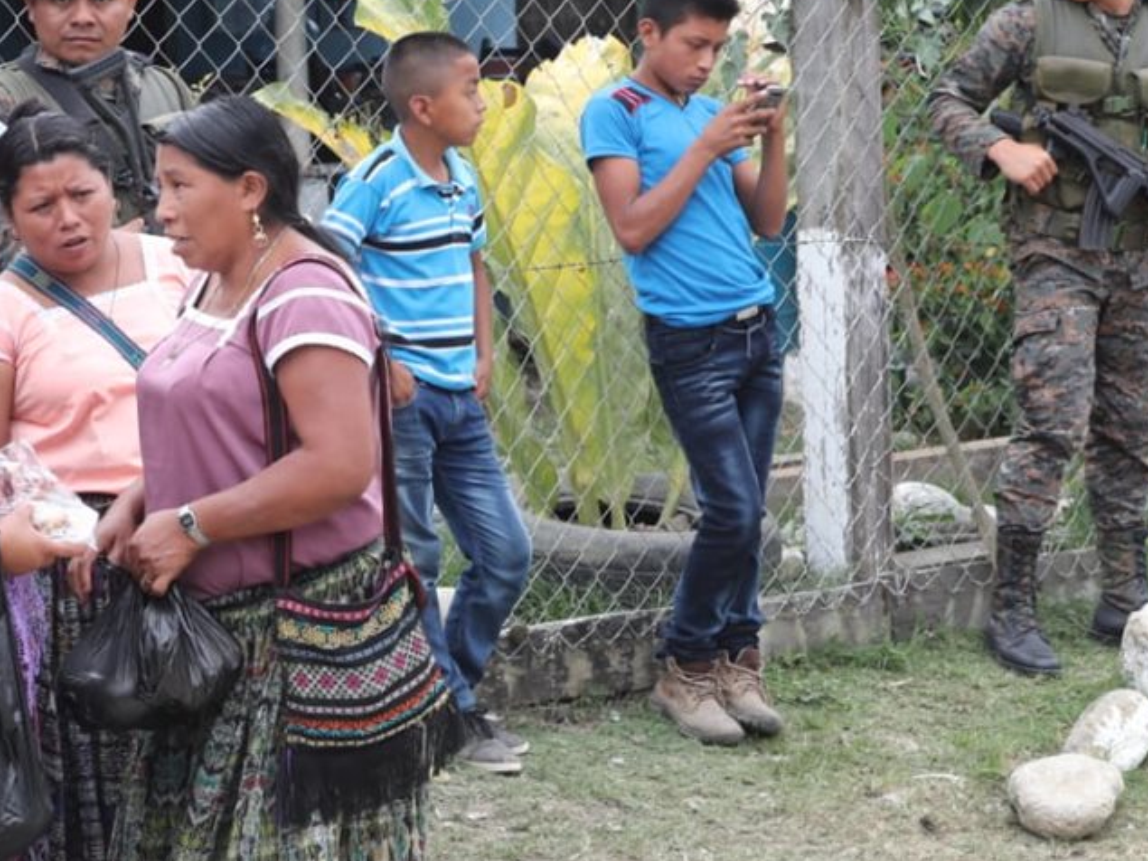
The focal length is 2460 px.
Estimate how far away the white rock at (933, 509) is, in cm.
720.7
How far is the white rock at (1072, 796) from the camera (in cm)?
539.1
